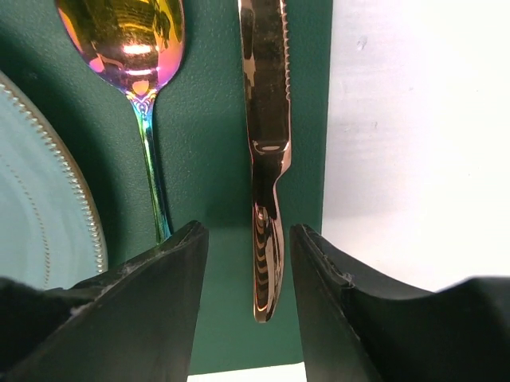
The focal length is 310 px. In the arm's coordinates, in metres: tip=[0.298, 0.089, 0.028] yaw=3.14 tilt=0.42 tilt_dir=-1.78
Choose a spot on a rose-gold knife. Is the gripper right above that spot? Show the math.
Rose-gold knife: pixel (267, 159)
Spot straight below the gripper: (244, 206)
Error right in the picture ≈ 0.011 m
Error up in the picture ≈ 0.030 m
Picture right, in the arm's axes = (cos(yaw), sin(yaw)) = (cos(3.14), sin(3.14)) = (-1.000, 0.002)
Picture up, in the arm's axes = (-sin(yaw), cos(yaw)) = (-0.002, -1.000)
Move = error right · picture right + error up · picture up = 0.011 · (-1.000, 0.002) + 0.030 · (-0.002, -1.000) = (-0.011, -0.030) m
Target = tip + move = (0.298, 0.089) + (-0.011, -0.030) = (0.287, 0.059) m
Length of the move = √((-0.011)² + (-0.030)²) = 0.032 m
Lined up (within 0.02 m)? 0.032 ≥ 0.02, so no
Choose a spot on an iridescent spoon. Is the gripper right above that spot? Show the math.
Iridescent spoon: pixel (131, 40)
Spot straight below the gripper: (244, 206)
Error right in the picture ≈ -0.042 m
Error up in the picture ≈ 0.082 m
Picture right, in the arm's axes = (cos(yaw), sin(yaw)) = (cos(3.14), sin(3.14)) = (-1.000, 0.002)
Picture up, in the arm's axes = (-sin(yaw), cos(yaw)) = (-0.002, -1.000)
Move = error right · picture right + error up · picture up = -0.042 · (-1.000, 0.002) + 0.082 · (-0.002, -1.000) = (0.042, -0.082) m
Target = tip + move = (0.298, 0.089) + (0.042, -0.082) = (0.340, 0.007) m
Length of the move = √(0.042² + (-0.082)²) = 0.092 m
Lined up (within 0.02 m)? 0.092 ≥ 0.02, so no
